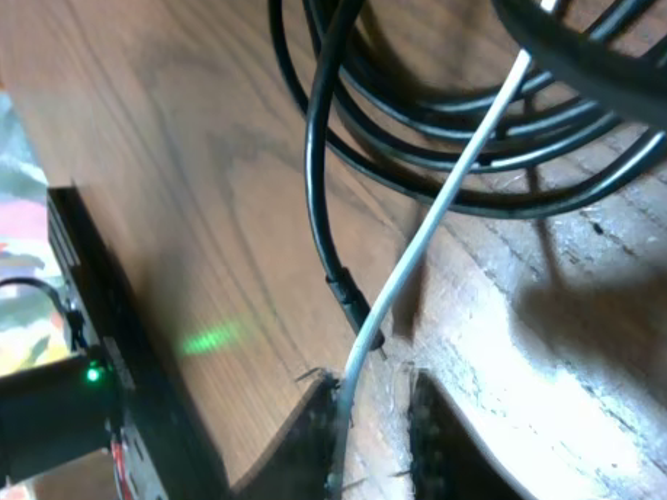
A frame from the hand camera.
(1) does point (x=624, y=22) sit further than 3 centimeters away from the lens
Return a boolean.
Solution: True
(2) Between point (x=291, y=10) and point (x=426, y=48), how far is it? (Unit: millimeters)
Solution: Around 60 millimeters.
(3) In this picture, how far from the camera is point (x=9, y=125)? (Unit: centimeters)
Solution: Around 73.1 centimeters.
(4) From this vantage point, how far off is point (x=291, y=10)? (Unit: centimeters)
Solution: Looks like 15.3 centimeters.
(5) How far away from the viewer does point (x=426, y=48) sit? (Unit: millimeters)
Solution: The camera is 115 millimeters from point (x=426, y=48).
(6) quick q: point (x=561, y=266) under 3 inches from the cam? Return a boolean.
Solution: False
